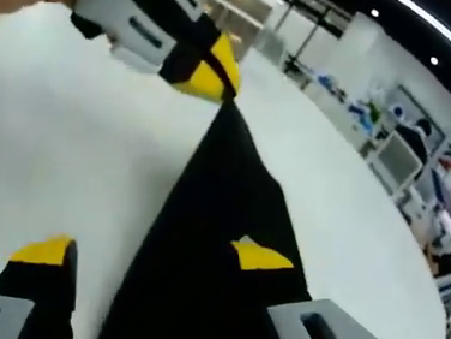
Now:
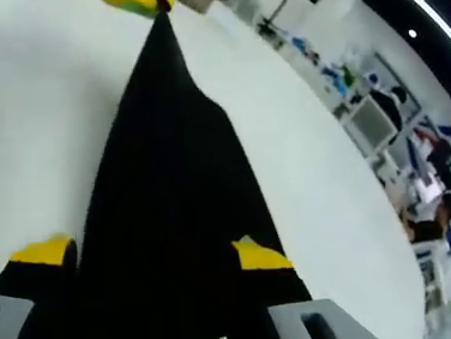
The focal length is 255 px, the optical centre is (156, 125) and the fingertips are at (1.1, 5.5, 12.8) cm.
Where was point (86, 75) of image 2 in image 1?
[143, 146]
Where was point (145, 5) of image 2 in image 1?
[214, 93]
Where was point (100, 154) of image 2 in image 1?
[149, 225]
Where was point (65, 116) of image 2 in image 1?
[119, 184]
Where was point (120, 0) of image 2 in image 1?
[190, 89]
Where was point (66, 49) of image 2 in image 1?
[124, 120]
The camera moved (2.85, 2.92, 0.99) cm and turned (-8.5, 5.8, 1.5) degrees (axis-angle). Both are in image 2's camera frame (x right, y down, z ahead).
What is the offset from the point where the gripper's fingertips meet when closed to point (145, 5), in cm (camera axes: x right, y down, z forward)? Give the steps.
Same point in image 1: (214, 93)
Lens distortion: too large to triangulate
Depth ≈ 16.6 cm
Right of the camera ≈ -0.7 cm
Down from the camera ≈ -8.5 cm
Offset = (right, down, depth) - fingertips = (-0.7, -8.5, 16.6) - (1.1, 5.5, 12.8) = (-1.8, -14.0, 3.8) cm
Between the fingers? no
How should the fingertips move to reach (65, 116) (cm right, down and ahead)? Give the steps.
Same point in image 1: (119, 184)
Lens distortion: too large to triangulate
Depth ≈ 19.1 cm
Right of the camera ≈ -7.1 cm
Down from the camera ≈ -0.8 cm
Offset = (right, down, depth) - fingertips = (-7.1, -0.8, 19.1) - (1.1, 5.5, 12.8) = (-8.2, -6.3, 6.3) cm
Between the fingers? no
